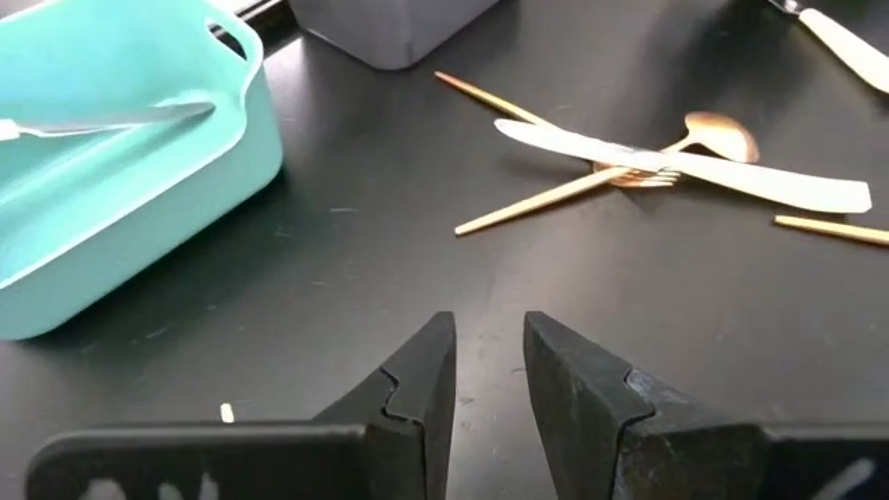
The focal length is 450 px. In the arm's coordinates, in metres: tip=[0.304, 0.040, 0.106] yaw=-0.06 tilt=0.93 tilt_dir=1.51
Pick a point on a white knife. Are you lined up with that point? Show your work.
White knife: at (813, 193)
Where the gripper would land if lowered straight down: (472, 432)
Offset right in the image: about 0.195 m
Offset up in the image: about 0.124 m
Image right, in the arm's axes = (cos(yaw), sin(yaw)) = (cos(-0.06), sin(-0.06)) = (0.998, -0.060)
Image up, in the arm's axes = (-sin(yaw), cos(yaw)) = (0.060, 0.998)
Move = offset right * image right + offset up * image up = 0.195 * (0.998, -0.060) + 0.124 * (0.060, 0.998) = (0.202, 0.112) m
Goal = tip + move = (0.304, 0.040) + (0.202, 0.112) = (0.506, 0.152) m
Distance to move = sqrt(0.202^2 + 0.112^2) = 0.231 m
Lined up (within 0.02 m)? 0.231 >= 0.02, so no
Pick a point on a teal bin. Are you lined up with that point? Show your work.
Teal bin: at (113, 193)
Where the gripper would land if lowered straight down: (472, 432)
Offset right in the image: about -0.221 m
Offset up in the image: about 0.139 m
Image right, in the arm's axes = (cos(yaw), sin(yaw)) = (cos(-0.06), sin(-0.06)) = (0.998, -0.060)
Image up, in the arm's axes = (-sin(yaw), cos(yaw)) = (0.060, 0.998)
Move = offset right * image right + offset up * image up = -0.221 * (0.998, -0.060) + 0.139 * (0.060, 0.998) = (-0.212, 0.152) m
Goal = tip + move = (0.304, 0.040) + (-0.212, 0.152) = (0.092, 0.192) m
Distance to move = sqrt((-0.212)^2 + 0.152^2) = 0.261 m
Lined up (within 0.02 m)? 0.261 >= 0.02, so no
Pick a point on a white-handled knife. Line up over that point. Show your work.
White-handled knife: at (171, 111)
Where the gripper would land if lowered straight down: (472, 432)
Offset right in the image: about -0.197 m
Offset up in the image: about 0.198 m
Image right, in the arm's axes = (cos(yaw), sin(yaw)) = (cos(-0.06), sin(-0.06)) = (0.998, -0.060)
Image up, in the arm's axes = (-sin(yaw), cos(yaw)) = (0.060, 0.998)
Move = offset right * image right + offset up * image up = -0.197 * (0.998, -0.060) + 0.198 * (0.060, 0.998) = (-0.185, 0.209) m
Goal = tip + move = (0.304, 0.040) + (-0.185, 0.209) = (0.119, 0.249) m
Distance to move = sqrt((-0.185)^2 + 0.209^2) = 0.279 m
Lined up before moving (within 0.02 m)? 0.279 >= 0.02, so no
